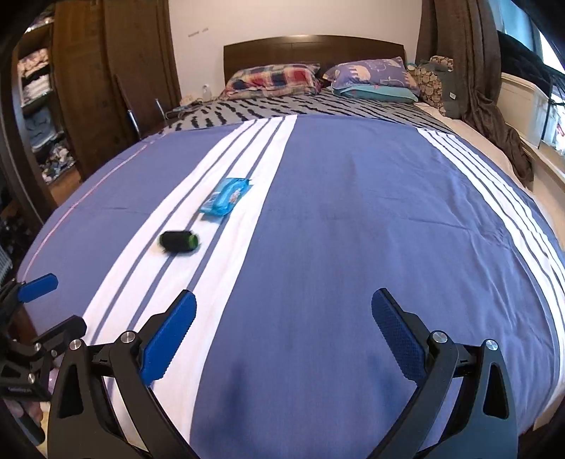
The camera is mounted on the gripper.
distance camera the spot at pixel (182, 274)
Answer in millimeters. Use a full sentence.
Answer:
The distance between the lens and the spot at pixel (182, 274) is 228 millimeters.
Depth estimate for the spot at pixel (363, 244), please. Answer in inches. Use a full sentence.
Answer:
The distance from the camera to the spot at pixel (363, 244) is 9.4 inches.
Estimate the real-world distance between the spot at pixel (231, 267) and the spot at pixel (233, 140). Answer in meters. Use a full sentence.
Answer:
Measured point to point, the spot at pixel (231, 267) and the spot at pixel (233, 140) are 0.461 meters apart.
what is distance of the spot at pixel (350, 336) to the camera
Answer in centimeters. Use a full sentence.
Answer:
The range from the camera to the spot at pixel (350, 336) is 16.1 centimeters.
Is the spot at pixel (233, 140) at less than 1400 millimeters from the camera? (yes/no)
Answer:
Yes
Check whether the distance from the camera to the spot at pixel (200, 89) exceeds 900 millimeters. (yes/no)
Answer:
Yes
